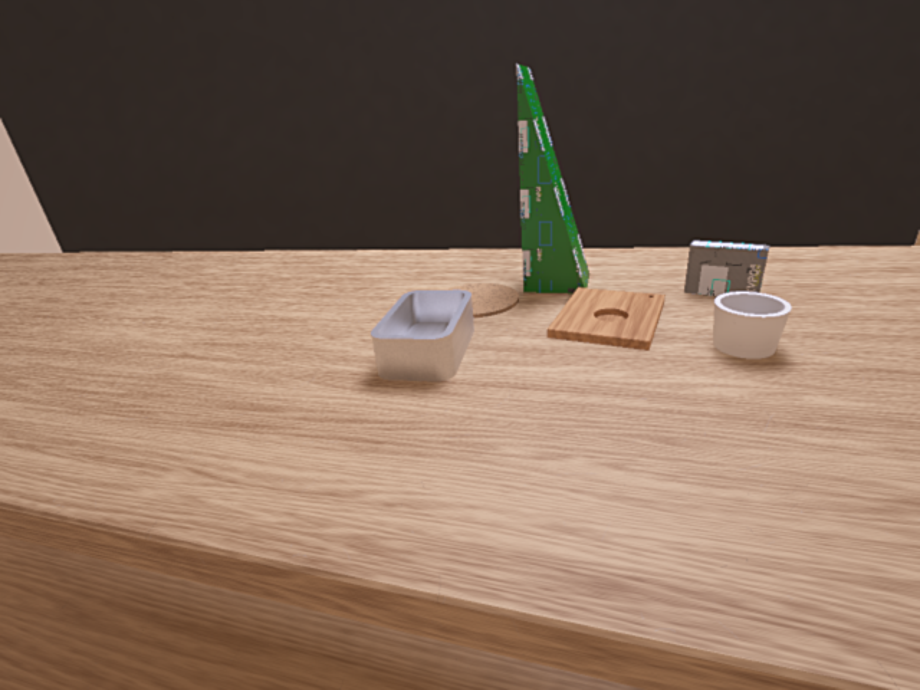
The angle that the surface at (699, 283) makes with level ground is 90 degrees.
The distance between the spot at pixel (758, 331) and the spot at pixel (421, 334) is 252 millimeters.
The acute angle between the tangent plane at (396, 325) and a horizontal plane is 89 degrees.
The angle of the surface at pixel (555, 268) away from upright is 0 degrees.
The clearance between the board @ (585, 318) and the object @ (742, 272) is 33 millimeters.
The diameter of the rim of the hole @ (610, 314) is 29 millimeters.
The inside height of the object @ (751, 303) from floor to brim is 28 millimeters.
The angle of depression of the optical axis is 26 degrees.
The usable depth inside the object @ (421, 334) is 29 millimeters.
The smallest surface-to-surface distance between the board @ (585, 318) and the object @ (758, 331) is 41 millimeters.
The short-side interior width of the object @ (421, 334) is 51 millimeters.
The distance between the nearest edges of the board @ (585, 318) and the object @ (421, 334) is 63 millimeters.
